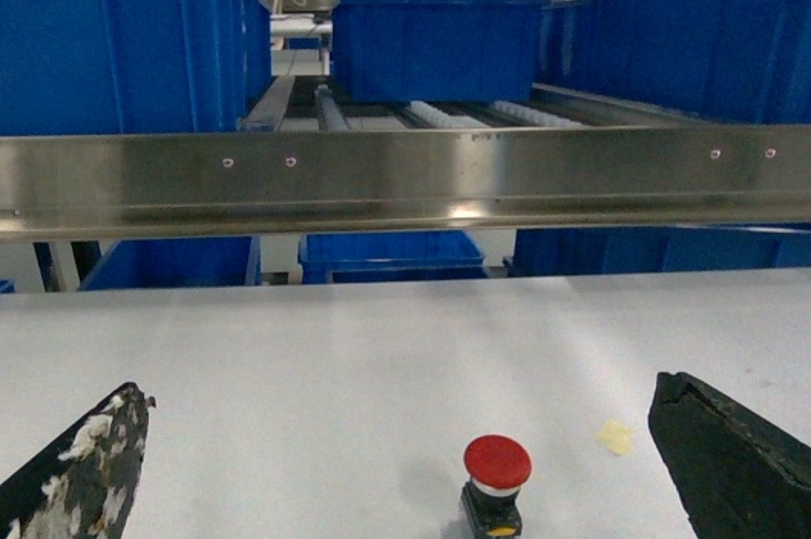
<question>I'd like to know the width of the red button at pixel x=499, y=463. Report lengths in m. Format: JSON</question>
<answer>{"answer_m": 0.037}</answer>
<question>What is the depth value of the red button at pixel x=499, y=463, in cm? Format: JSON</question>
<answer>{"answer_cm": 35.2}</answer>
